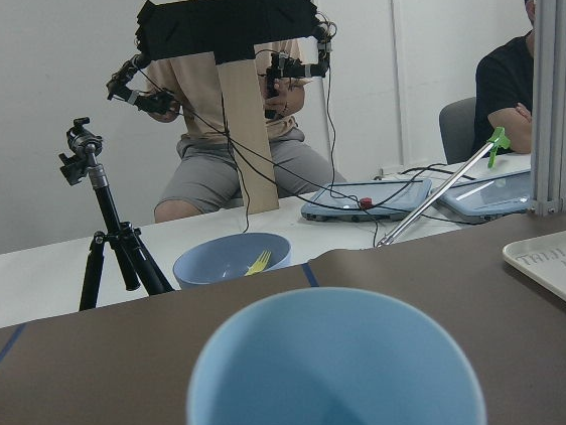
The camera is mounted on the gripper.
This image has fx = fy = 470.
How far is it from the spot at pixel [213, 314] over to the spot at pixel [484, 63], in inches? 54.1 inches
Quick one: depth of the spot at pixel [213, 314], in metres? 0.590 metres
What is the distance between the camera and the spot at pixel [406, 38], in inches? 99.8 inches
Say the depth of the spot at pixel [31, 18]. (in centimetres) 215.0 centimetres
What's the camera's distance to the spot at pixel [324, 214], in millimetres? 1116 millimetres
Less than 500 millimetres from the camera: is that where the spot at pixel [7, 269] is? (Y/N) N
